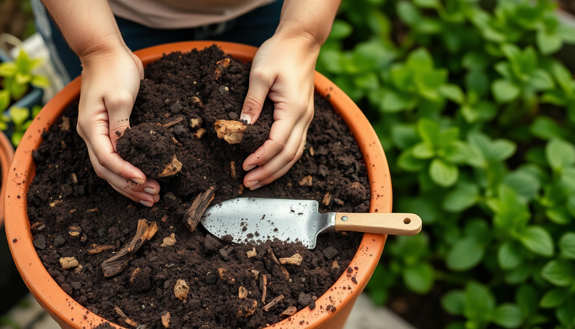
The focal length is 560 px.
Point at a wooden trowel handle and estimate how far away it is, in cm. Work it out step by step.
Location: (379, 223)
Edges: (335, 221), (420, 225)
Apparent size = √((420 - 335)² + (225 - 221)²) = 85 px
True size ≈ 9.9 cm
Distance = focal length · true size / apparent size = 560 · 9.9 / 85 = 65.2 cm
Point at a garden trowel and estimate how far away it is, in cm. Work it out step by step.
Location: (296, 220)
Edges: (203, 218), (420, 224)
Apparent size = √((420 - 203)² + (224 - 218)²) = 217 px
True size ≈ 26.7 cm
Distance = focal length · true size / apparent size = 560 · 26.7 / 217 = 68.9 cm
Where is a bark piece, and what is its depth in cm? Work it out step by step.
Location: (129, 248)
Edges: (104, 276), (154, 221)
Apparent size = √((154 - 104)² + (276 - 221)²) = 74 px
True size ≈ 8.7 cm
Distance = focal length · true size / apparent size = 560 · 8.7 / 74 = 65.8 cm
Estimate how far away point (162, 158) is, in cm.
64.7
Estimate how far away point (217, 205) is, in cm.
70.2
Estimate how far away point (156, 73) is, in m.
0.74
